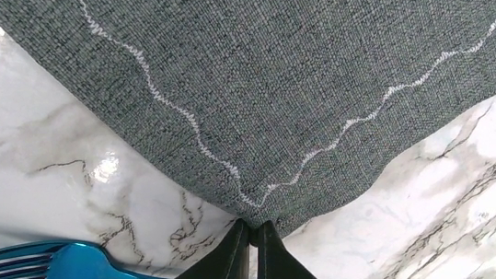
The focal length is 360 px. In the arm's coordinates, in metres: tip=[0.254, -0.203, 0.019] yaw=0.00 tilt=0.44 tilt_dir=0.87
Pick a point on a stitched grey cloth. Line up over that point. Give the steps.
Stitched grey cloth: pixel (236, 69)
Going straight down, the gripper lands at: (252, 220)
Offset right in the image ≈ -0.004 m
Offset up in the image ≈ 0.064 m
Image right, in the arm's axes = (cos(yaw), sin(yaw)) = (cos(0.00), sin(0.00)) = (1.000, 0.000)
Image up, in the arm's axes = (-sin(yaw), cos(yaw)) = (0.000, 1.000)
Move = offset right × image right + offset up × image up = -0.004 × (1.000, 0.000) + 0.064 × (0.000, 1.000) = (-0.004, 0.064) m
New position = tip + move = (0.254, -0.203) + (-0.004, 0.064) = (0.250, -0.139) m
Length of the move = √((-0.004)² + 0.064²) = 0.064 m
Lined up before moving (within 0.02 m)? 0.064 ≥ 0.02, so no
